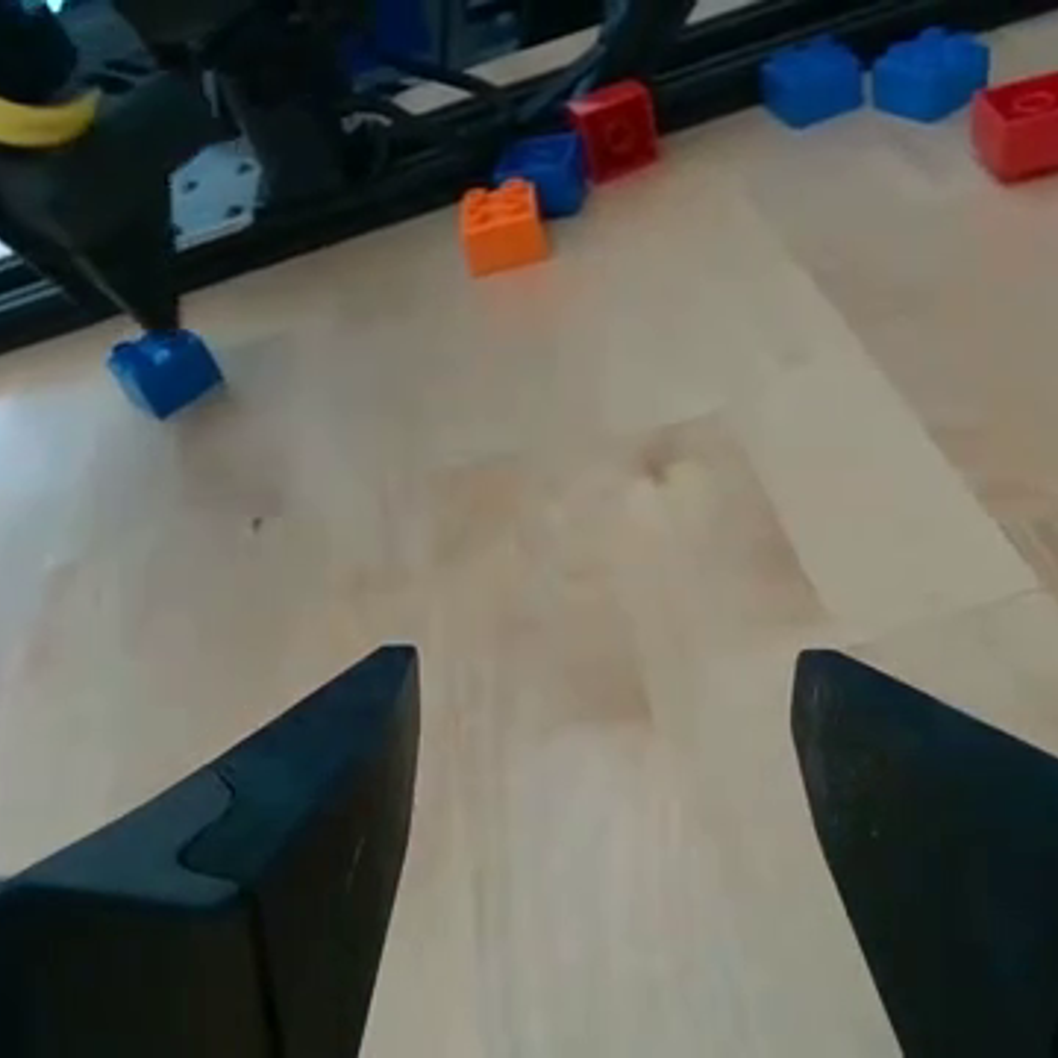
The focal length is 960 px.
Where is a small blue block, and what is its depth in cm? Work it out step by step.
Pixel: (168, 371)
Edge pixels: (126, 391), (205, 344)
Apparent size = sqrt((205 - 126)^2 + (391 - 344)^2) = 92 px
Physical size: about 3.5 cm
Distance = focal length * physical size / apparent size = 960 * 3.5 / 92 = 36.5 cm
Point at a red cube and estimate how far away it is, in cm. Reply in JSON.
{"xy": [1030, 116], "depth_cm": 32.0}
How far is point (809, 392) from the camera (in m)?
0.28
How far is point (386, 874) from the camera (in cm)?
8.8
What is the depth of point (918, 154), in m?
0.36
